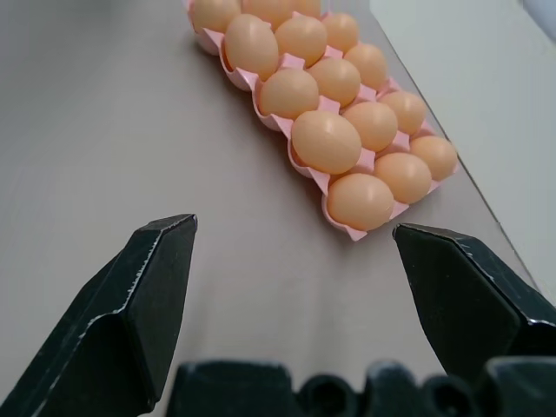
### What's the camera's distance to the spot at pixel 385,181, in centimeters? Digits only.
24.1

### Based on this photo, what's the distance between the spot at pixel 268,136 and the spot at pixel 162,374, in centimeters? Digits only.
21.6

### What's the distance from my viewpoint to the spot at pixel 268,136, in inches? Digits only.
10.5

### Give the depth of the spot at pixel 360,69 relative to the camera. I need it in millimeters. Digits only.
275

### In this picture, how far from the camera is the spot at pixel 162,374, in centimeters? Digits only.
7.2

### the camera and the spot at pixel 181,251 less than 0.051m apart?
no

